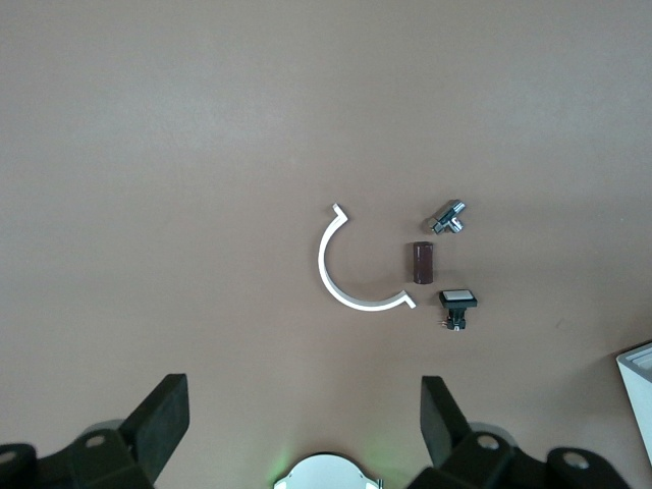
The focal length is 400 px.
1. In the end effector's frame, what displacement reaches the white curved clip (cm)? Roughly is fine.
3 cm to the right / 7 cm up / 43 cm forward
